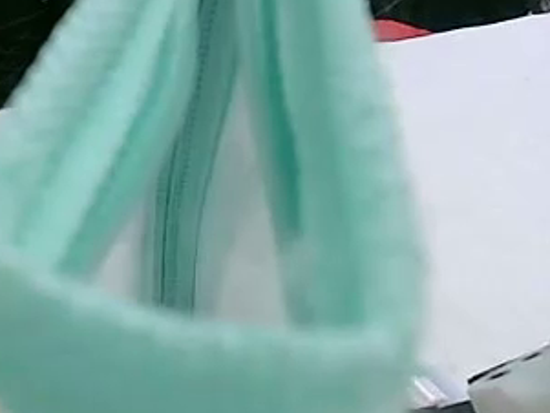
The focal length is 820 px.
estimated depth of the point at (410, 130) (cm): 53.1
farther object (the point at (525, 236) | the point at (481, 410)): point at (525, 236)
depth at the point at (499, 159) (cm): 51.6
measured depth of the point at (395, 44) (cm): 63.6
